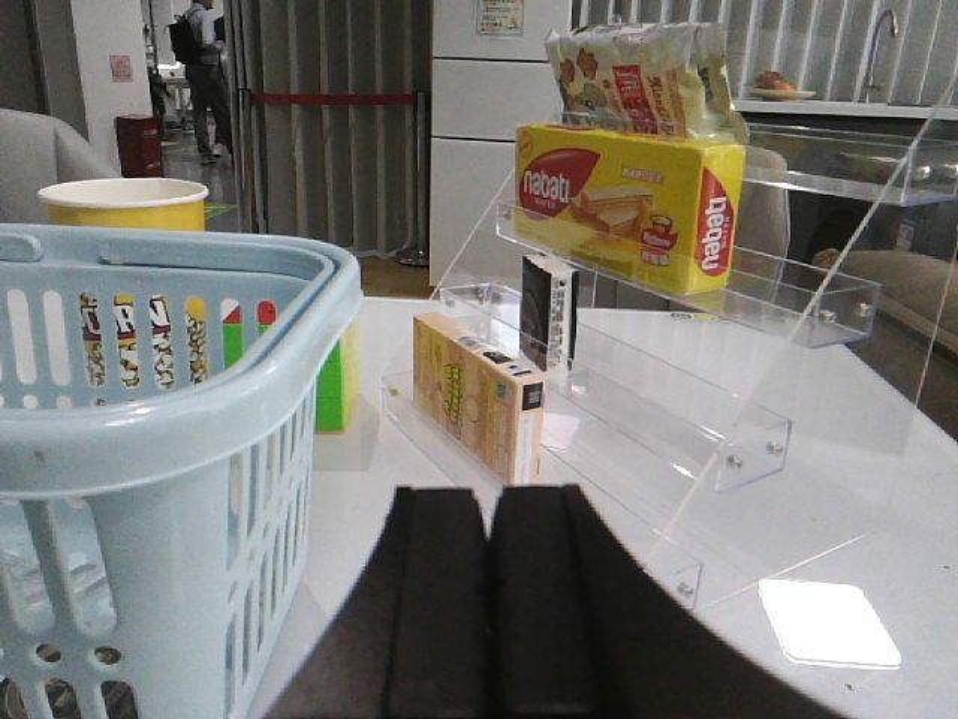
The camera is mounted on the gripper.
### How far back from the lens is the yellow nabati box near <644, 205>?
around 47.4 cm

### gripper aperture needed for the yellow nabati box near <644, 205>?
around 9.3 cm

